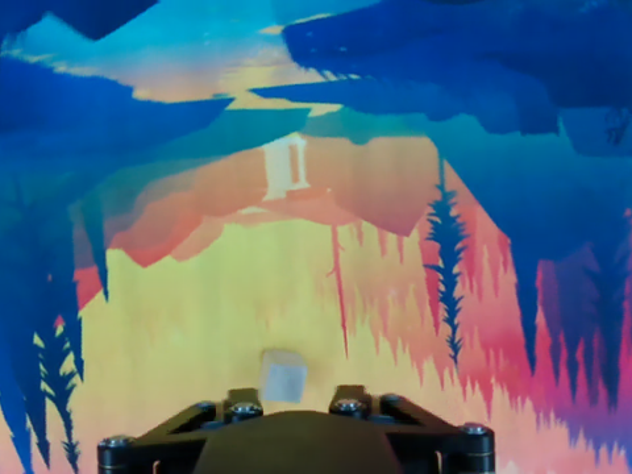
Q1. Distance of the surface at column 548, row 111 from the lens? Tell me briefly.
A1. The z-distance from the camera to the surface at column 548, row 111 is 310 mm.

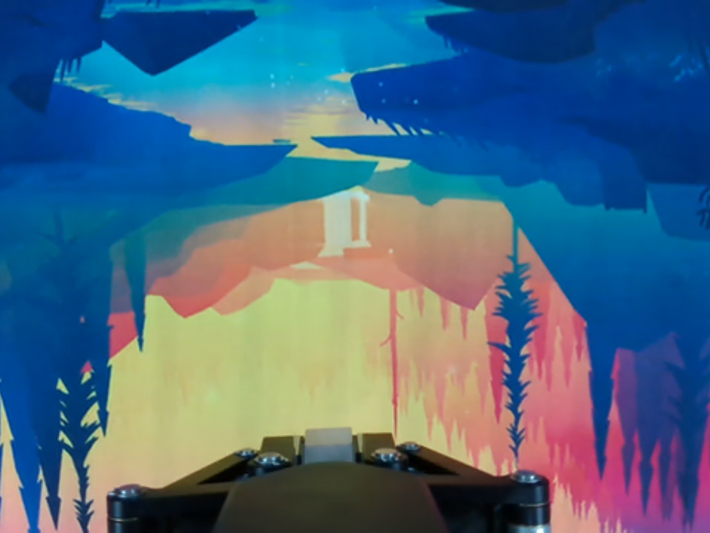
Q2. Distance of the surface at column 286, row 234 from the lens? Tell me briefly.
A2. The z-distance from the camera to the surface at column 286, row 234 is 312 mm.

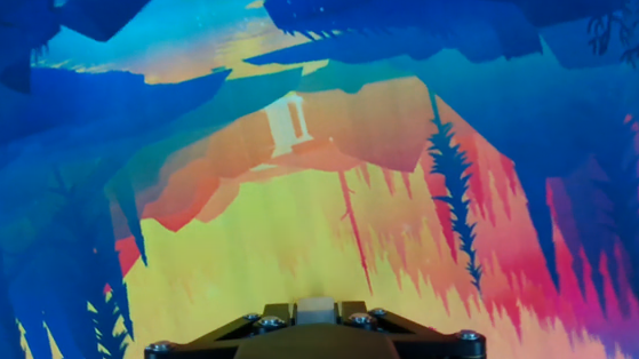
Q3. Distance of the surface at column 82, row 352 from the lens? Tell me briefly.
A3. The z-distance from the camera to the surface at column 82, row 352 is 300 mm.

